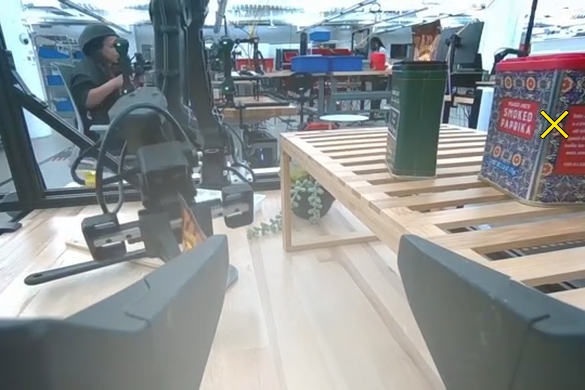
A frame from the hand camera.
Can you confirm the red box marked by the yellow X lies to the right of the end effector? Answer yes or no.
yes
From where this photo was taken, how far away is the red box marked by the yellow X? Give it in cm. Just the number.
19.1
